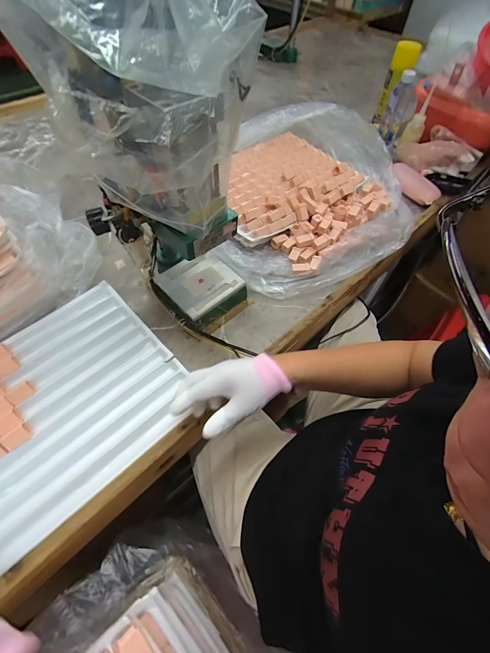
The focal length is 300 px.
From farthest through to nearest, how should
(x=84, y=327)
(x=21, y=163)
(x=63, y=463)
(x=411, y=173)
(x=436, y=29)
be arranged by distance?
1. (x=436, y=29)
2. (x=411, y=173)
3. (x=21, y=163)
4. (x=84, y=327)
5. (x=63, y=463)

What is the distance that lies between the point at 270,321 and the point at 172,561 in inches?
17.72

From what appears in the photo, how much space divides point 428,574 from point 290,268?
1.661 feet

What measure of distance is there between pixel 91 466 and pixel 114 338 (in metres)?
0.21

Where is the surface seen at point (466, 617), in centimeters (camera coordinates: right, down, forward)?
(23.2, 30.5, 31.7)

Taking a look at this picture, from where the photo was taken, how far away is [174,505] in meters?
0.85

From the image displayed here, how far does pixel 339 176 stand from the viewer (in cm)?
73.0

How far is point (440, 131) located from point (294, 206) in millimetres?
478

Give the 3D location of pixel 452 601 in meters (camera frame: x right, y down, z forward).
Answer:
(0.226, 0.298, 0.328)

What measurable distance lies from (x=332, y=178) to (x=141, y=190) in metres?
0.56

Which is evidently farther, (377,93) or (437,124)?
(377,93)

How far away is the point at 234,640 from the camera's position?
1.552 ft

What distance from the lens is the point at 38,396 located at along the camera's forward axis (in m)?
0.46

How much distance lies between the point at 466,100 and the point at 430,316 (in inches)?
22.78

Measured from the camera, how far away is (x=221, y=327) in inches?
21.71

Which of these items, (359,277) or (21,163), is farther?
(21,163)

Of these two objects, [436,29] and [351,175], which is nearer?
[351,175]

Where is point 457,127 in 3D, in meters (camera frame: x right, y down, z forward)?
(0.529, -0.496, 0.754)

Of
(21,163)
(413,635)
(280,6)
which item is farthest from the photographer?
(280,6)

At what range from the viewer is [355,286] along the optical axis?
0.60m

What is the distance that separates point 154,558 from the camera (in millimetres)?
515

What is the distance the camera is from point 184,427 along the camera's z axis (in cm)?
42.9

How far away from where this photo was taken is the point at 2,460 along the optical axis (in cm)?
40.8
